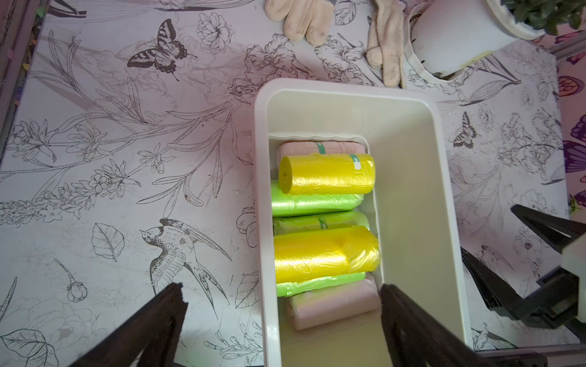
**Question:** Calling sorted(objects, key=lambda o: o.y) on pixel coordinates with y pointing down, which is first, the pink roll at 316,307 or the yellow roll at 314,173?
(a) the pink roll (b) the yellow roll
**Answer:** b

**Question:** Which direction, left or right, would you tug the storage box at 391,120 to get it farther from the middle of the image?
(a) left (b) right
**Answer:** b

